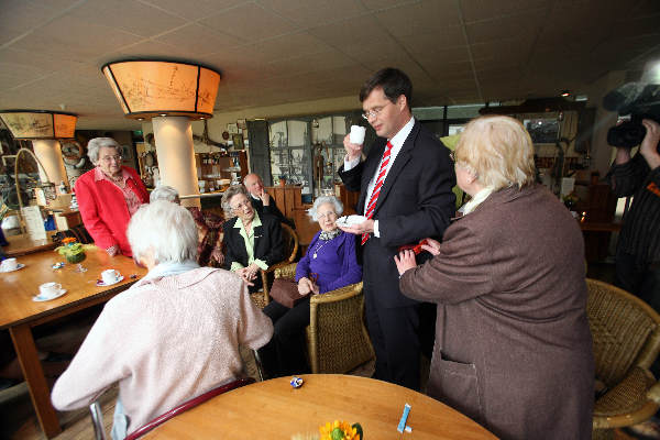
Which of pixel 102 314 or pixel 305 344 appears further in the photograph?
pixel 305 344

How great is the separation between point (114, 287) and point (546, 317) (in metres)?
2.30

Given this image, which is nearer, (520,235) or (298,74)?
(520,235)

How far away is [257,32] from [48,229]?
413 cm

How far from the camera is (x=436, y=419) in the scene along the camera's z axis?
848 millimetres

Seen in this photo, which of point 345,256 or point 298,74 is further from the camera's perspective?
point 298,74

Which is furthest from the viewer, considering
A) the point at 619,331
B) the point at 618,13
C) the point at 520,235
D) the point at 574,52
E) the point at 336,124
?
the point at 336,124

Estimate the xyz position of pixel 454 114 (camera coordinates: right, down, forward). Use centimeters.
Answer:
(337, -284, 792)

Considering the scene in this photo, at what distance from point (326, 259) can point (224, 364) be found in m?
1.24

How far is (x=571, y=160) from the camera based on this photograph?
7.04 m

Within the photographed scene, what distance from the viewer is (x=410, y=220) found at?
51.8 inches

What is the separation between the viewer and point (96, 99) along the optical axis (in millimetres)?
5352

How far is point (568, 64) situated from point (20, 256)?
6.72m

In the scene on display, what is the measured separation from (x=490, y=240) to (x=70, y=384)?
1290 mm

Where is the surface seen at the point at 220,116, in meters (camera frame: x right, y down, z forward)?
(-3.10, -2.95, 8.31)

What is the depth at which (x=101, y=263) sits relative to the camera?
2.39 m

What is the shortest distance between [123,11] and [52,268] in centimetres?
204

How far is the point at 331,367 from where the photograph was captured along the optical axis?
1.99m

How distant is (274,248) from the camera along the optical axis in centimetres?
264

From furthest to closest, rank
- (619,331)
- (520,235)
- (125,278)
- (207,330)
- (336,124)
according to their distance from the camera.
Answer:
(336,124), (125,278), (619,331), (207,330), (520,235)

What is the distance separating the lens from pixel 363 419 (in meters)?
0.85

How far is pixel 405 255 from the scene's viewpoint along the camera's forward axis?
124 centimetres

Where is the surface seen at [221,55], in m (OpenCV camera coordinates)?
(-1.20, -1.82, 3.25)
